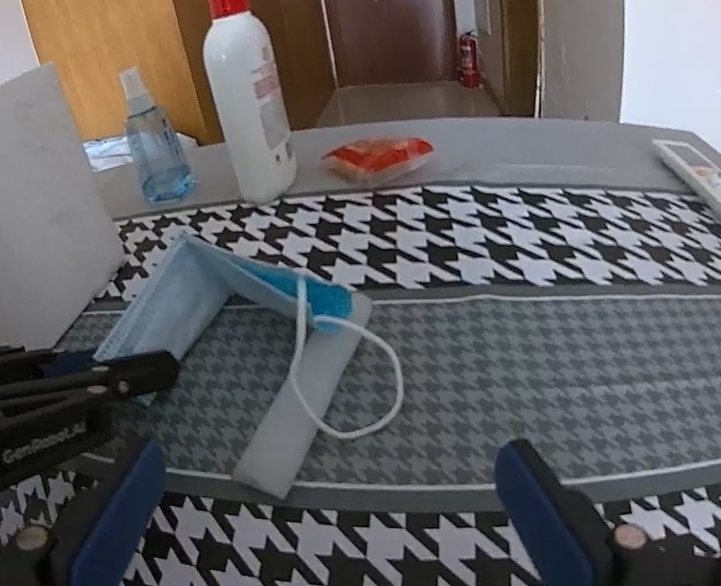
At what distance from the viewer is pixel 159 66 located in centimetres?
120.9

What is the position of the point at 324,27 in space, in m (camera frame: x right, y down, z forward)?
(-0.253, -2.129, 3.169)

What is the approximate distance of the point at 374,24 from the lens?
126.11 inches

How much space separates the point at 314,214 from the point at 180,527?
0.227m

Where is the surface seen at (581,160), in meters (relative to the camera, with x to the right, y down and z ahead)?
(0.195, -0.118, 0.354)

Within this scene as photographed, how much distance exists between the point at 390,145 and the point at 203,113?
1.217 m

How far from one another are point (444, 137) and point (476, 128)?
4.4 cm

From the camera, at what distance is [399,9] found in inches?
122.55

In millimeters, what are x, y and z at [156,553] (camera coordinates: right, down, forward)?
(-76, 98, 138)

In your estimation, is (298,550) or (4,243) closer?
(298,550)

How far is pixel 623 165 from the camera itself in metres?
0.342

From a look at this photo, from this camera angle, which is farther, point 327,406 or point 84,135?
point 84,135

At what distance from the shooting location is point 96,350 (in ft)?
0.601

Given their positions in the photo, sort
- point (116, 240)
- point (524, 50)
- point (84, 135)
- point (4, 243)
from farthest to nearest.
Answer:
point (524, 50) → point (84, 135) → point (116, 240) → point (4, 243)

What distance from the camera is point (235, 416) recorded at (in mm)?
187

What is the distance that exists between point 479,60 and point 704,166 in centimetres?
338.2

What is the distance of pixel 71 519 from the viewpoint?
6.7cm

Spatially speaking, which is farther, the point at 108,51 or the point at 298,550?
the point at 108,51

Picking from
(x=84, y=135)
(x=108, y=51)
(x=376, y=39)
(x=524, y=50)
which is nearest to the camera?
(x=108, y=51)

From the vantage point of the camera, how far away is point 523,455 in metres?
0.098

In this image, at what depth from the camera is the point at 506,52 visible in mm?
2301

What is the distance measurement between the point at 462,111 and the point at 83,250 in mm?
2911

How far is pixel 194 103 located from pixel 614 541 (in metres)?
1.507
